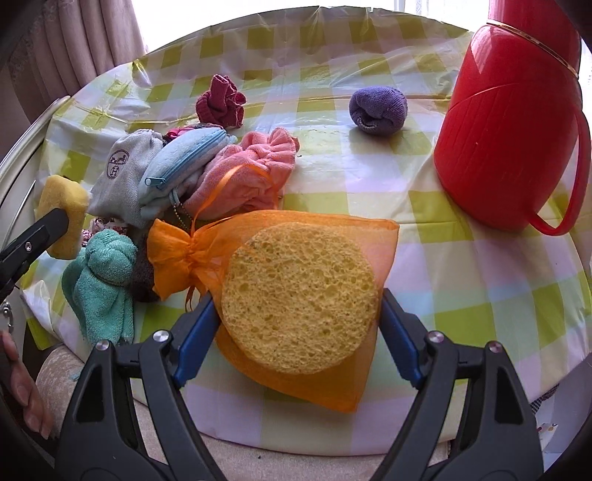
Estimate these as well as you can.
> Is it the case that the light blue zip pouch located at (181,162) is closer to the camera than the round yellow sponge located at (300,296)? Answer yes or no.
no
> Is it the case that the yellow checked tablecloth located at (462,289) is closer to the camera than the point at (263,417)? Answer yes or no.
no
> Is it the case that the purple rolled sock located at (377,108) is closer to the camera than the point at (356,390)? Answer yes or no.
no
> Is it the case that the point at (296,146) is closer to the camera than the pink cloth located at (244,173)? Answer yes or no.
no
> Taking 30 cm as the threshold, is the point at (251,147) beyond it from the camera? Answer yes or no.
no
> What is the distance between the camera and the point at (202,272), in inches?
around 4.4 in
